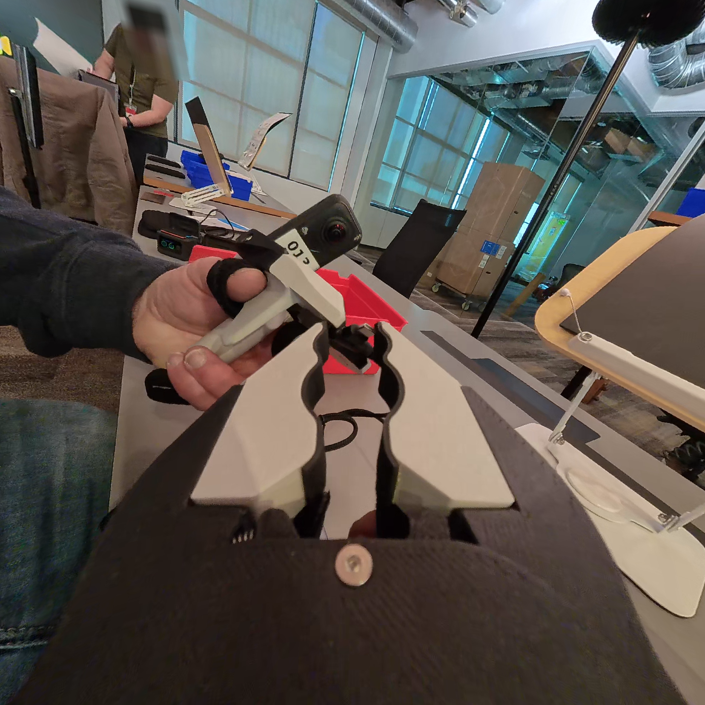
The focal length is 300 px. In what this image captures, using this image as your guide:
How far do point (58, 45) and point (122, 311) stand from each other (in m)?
3.50

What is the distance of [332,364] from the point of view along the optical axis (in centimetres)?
44.6

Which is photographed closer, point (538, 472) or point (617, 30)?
point (538, 472)

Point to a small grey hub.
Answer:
[349,364]

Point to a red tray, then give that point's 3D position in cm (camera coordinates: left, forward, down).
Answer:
[366, 307], at (-2.5, 54.1, -8.1)

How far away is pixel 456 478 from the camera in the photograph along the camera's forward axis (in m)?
0.07

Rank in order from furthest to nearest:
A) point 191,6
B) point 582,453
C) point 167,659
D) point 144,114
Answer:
point 191,6 → point 144,114 → point 582,453 → point 167,659

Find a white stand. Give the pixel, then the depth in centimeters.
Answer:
[636, 542], 33.4 centimeters

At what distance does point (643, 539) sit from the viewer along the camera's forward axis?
0.34 meters

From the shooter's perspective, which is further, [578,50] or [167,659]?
[578,50]

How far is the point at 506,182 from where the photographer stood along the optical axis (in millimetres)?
3400

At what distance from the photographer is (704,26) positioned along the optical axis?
89.59 inches

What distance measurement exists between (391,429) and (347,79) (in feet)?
19.33

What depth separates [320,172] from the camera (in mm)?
4920

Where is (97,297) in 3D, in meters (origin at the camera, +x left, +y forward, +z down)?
(0.180, 0.215, -0.039)

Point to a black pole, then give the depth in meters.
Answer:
(539, 213), 1.666 meters

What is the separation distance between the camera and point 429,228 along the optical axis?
4.409ft

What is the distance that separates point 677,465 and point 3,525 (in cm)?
294.4

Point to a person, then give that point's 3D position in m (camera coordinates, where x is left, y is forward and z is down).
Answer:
(143, 92), at (1.464, 2.144, -1.827)

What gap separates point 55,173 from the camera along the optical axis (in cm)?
153.6

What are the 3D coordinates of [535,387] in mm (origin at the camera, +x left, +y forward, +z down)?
(-388, 644, 73)

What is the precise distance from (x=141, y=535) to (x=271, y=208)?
1.93 m
